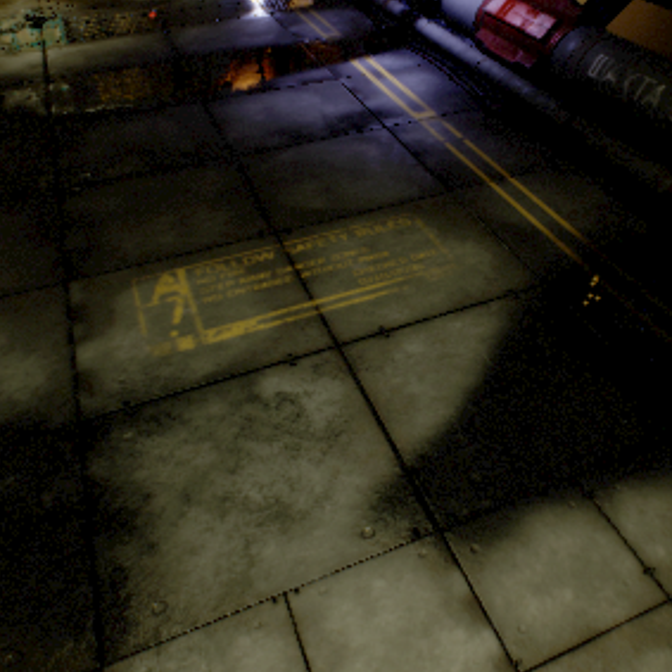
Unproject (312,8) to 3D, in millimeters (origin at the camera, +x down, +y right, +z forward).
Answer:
(-4855, -318, 10861)

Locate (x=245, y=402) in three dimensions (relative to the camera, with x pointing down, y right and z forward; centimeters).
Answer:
(35, -48, 450)

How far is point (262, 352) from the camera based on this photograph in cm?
483

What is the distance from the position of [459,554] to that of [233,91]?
20.7 ft

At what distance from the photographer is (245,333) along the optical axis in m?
5.00

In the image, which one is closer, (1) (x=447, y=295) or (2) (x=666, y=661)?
(2) (x=666, y=661)

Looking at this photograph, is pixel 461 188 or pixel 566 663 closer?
pixel 566 663

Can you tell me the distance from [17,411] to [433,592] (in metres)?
2.60

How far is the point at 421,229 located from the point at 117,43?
621 centimetres

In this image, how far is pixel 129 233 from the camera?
6113 mm

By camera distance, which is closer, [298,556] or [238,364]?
[298,556]

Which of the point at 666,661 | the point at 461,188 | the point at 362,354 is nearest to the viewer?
the point at 666,661

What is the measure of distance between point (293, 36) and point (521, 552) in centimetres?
813

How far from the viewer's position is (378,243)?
5.69 metres

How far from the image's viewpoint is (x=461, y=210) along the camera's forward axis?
5.97 meters

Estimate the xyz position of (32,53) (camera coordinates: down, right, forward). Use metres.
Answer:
(-3.62, -3.77, 9.88)

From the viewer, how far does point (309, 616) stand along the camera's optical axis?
3.44 meters

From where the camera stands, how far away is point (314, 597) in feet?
11.5

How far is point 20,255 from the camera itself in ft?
19.7

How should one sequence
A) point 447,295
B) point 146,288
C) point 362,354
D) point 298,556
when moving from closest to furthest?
1. point 298,556
2. point 362,354
3. point 447,295
4. point 146,288

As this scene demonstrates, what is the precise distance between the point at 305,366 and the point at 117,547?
55.8 inches

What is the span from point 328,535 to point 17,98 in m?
6.94

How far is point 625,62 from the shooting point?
633cm
